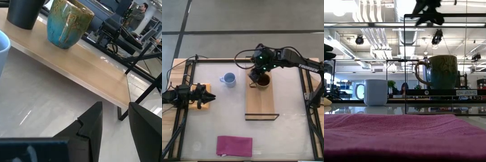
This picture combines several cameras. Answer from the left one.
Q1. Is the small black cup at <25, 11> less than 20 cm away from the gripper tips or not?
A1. No.

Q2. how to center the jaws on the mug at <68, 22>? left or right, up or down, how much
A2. 9.0 cm to the left; 7.0 cm up.

